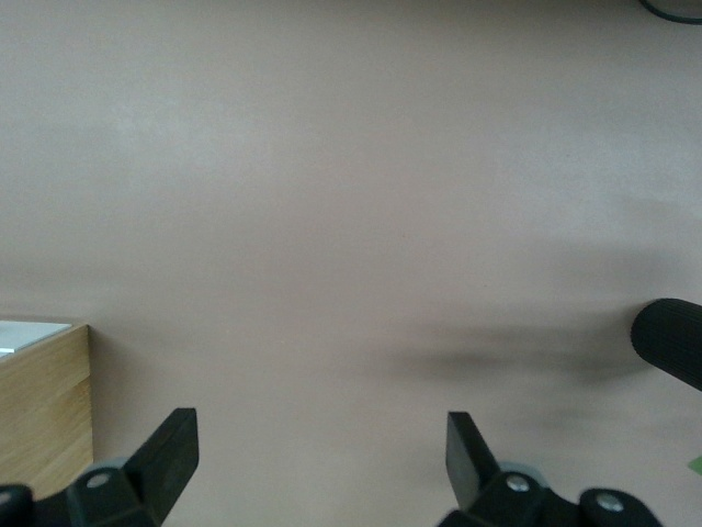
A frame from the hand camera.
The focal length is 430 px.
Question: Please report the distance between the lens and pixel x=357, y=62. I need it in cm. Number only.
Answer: 53.4

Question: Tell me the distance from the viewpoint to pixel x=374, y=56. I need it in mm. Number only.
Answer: 533

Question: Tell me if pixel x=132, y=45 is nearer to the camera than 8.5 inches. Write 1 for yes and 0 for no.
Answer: 0

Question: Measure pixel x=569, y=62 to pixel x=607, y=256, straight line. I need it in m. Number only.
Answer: 0.259

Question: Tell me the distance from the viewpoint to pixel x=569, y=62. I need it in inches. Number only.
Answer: 21.1

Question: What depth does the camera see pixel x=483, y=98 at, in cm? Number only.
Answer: 54.1

